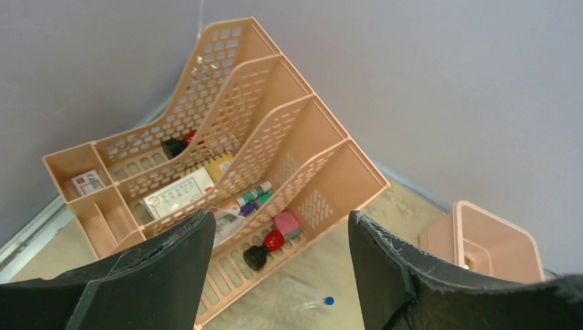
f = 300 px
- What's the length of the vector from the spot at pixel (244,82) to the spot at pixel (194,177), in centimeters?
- They're about 18.8cm apart.
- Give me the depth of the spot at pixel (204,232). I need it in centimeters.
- It's 13.1cm away.
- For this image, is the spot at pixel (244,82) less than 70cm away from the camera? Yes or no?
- yes
